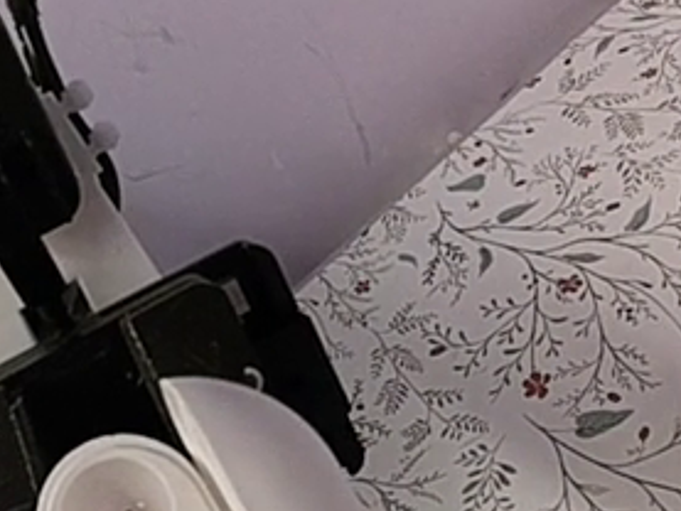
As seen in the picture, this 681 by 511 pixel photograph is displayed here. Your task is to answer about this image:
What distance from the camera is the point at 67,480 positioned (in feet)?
0.334

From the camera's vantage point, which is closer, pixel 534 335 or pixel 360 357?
pixel 534 335

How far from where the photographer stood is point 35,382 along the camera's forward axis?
0.523 feet

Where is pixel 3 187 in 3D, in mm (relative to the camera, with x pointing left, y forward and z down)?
(65, 153, -14)

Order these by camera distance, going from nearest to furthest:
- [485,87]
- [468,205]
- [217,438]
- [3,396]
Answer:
[217,438], [3,396], [468,205], [485,87]

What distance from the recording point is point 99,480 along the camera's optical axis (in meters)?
0.103

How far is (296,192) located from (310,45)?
0.411ft

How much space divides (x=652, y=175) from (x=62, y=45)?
1.385 ft

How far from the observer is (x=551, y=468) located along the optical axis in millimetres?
424

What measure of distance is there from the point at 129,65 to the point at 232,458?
22.00 inches

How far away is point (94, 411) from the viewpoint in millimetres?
166

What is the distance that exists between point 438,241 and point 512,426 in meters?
0.183

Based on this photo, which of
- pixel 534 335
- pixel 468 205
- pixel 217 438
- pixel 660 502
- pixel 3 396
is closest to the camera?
pixel 217 438

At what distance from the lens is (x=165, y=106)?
0.629m

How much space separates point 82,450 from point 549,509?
34.9 centimetres

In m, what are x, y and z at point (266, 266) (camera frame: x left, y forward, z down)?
(0.017, 0.194, 0.003)

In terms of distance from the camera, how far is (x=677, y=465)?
38.6cm

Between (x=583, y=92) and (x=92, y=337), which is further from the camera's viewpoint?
(x=583, y=92)

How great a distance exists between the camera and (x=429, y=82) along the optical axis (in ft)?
2.419

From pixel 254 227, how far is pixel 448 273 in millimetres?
196

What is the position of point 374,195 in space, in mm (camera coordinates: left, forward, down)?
(-31, 747, -54)

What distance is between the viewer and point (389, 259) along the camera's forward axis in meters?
0.622
